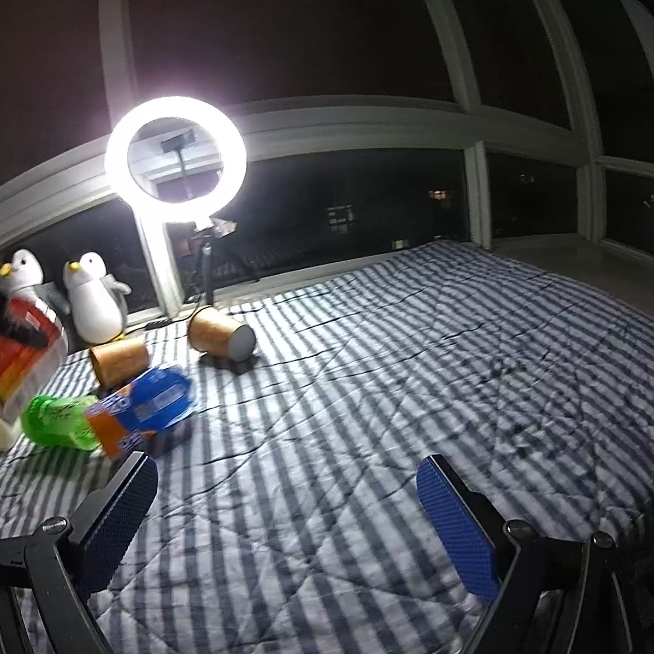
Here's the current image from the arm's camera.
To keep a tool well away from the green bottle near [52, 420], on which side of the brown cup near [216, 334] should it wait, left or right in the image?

right

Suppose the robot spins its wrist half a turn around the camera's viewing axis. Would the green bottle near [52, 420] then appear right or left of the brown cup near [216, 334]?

right

